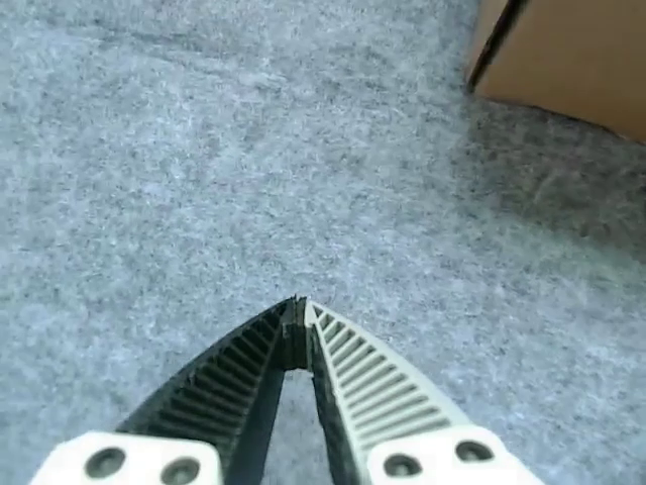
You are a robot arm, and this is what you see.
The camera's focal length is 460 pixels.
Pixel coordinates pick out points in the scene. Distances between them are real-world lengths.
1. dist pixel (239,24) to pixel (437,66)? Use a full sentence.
The distance from pixel (239,24) to pixel (437,66) is 6.7cm.
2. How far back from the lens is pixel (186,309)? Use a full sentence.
The camera is separated from pixel (186,309) by 13.8cm.
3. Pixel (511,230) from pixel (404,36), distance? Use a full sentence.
A string stretched from pixel (511,230) to pixel (404,36) would measure 7.2cm.
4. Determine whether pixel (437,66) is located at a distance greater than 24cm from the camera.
no
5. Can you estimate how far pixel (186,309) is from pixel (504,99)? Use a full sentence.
Pixel (186,309) lies at a distance from pixel (504,99) of about 11.8cm.
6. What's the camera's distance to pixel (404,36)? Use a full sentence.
The image puts pixel (404,36) at a depth of 15.3cm.
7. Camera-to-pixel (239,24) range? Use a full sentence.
Pixel (239,24) is at a depth of 15.3cm.
